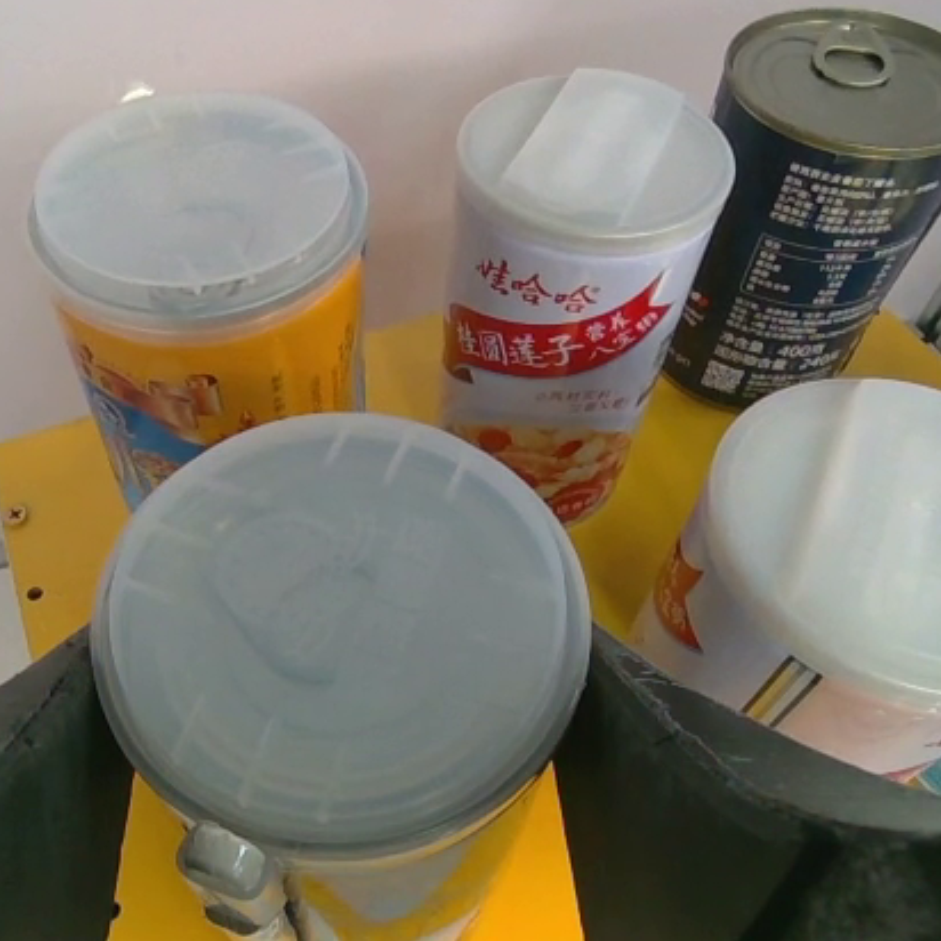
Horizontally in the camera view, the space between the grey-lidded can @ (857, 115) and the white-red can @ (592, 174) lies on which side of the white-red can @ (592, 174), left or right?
Right.

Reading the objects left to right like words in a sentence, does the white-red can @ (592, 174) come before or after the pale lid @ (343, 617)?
After.

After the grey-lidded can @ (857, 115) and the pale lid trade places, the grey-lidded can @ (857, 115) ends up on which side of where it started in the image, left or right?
Left.

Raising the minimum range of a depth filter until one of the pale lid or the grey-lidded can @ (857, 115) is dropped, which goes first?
The pale lid.

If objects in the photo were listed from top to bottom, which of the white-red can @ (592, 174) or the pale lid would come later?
The pale lid.

